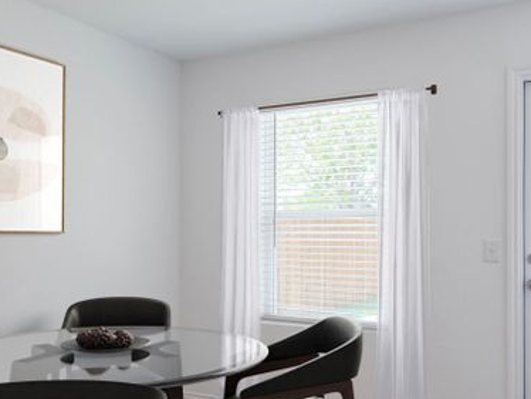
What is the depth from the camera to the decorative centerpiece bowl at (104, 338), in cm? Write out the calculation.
Edges: (74, 338), (134, 338)
Physical span parallel to the image plane: about 23.7 cm
Span in pixels = 134 - 74 = 60 px
Focal length: about 630 px
Depth = focal length * physical span / span in pixels = 630 * 23.7 / 60 = 248.8 cm
